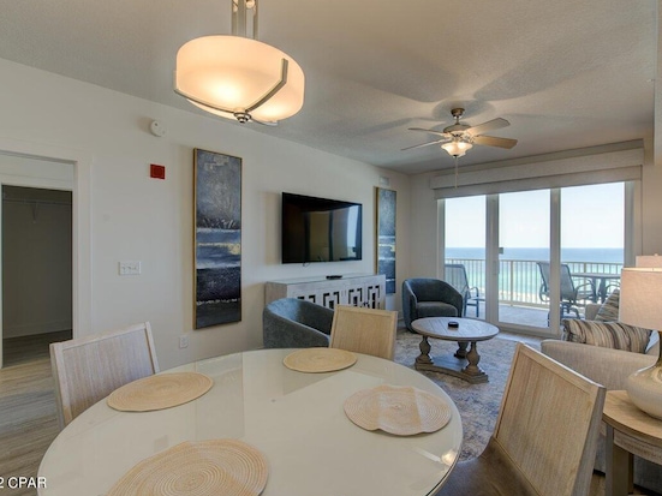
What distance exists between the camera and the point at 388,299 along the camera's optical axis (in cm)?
546

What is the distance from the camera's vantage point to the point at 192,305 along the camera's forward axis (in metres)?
3.20

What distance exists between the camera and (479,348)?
13.0ft

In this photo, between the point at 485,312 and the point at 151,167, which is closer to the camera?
the point at 151,167

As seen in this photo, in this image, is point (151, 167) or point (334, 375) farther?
point (151, 167)

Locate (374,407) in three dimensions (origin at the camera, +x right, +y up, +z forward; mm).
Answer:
(153, -556, 1153)

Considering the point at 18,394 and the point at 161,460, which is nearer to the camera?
the point at 161,460

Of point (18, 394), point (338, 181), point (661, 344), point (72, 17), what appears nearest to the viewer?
point (661, 344)

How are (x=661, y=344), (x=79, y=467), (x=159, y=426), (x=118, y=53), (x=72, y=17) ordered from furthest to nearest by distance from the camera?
1. (x=118, y=53)
2. (x=72, y=17)
3. (x=661, y=344)
4. (x=159, y=426)
5. (x=79, y=467)

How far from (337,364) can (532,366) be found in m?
0.83

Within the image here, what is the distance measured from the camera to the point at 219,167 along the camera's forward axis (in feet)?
11.1

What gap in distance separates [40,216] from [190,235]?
3.32 m

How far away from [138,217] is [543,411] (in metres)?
3.08

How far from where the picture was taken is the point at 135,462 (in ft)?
2.89

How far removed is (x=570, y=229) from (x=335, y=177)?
3266 millimetres

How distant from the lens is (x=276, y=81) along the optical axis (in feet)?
3.85

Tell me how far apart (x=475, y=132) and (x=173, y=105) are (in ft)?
8.91

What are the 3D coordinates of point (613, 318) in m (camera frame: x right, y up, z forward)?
(2.28, -0.57, 2.60)

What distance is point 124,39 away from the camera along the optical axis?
6.91 feet

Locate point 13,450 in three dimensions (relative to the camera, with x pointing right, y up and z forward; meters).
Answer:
(-1.92, -1.23, 2.10)

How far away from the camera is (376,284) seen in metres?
4.77

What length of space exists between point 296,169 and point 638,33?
317 cm

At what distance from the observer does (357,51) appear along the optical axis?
2.13 m
